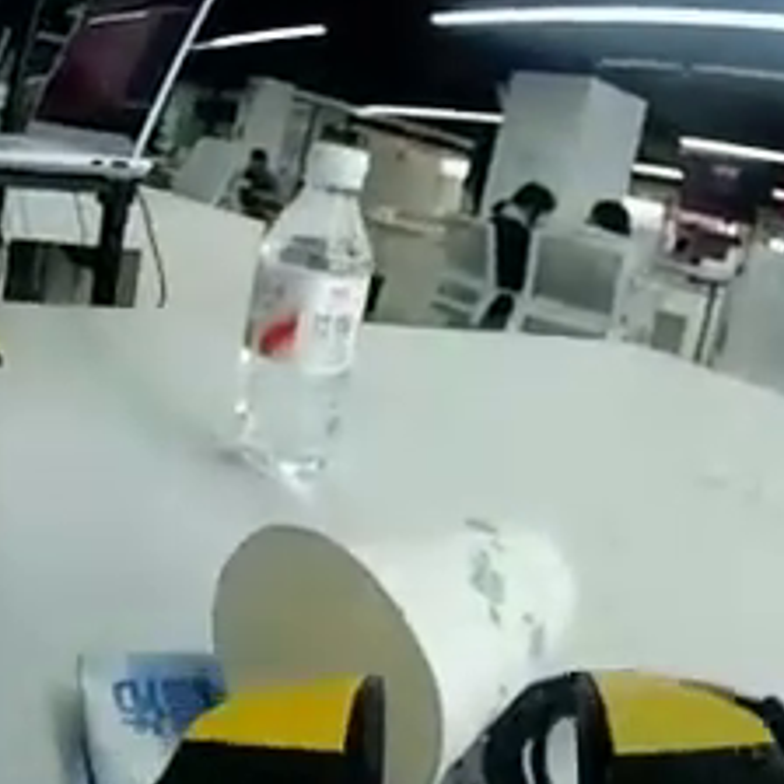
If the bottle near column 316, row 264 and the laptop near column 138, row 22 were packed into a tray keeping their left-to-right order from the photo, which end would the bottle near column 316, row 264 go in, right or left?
right
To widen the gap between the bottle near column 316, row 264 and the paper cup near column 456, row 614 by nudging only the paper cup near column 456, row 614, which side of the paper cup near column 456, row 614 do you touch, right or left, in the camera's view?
left
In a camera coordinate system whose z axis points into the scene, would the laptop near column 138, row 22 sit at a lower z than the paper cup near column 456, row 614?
no
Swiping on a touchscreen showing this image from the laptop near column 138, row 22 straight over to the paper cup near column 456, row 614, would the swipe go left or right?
right
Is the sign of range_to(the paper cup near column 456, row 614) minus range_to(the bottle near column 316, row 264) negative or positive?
negative
